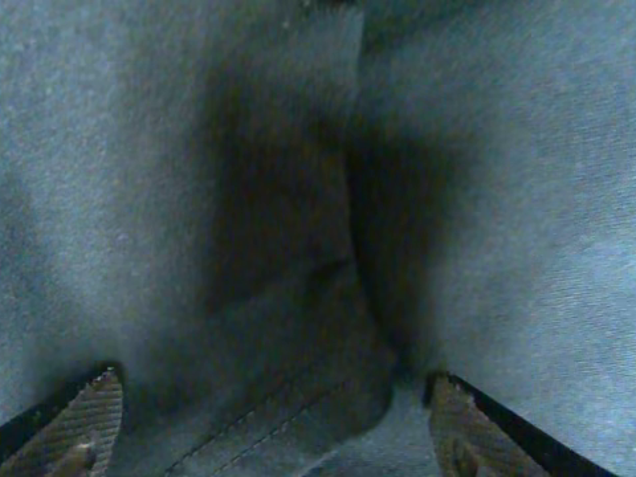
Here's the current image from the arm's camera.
[request] To find the black cloth near 163,172 in a copy of this photo rotated 180 degrees, should you look on the left or right?
a) left
b) right
[reply] b
[request] To push the grey garment near 101,192 off the nearer of the photo's left and right edges, which side of it do I poke, left or right?
a) right
b) left
[reply] a
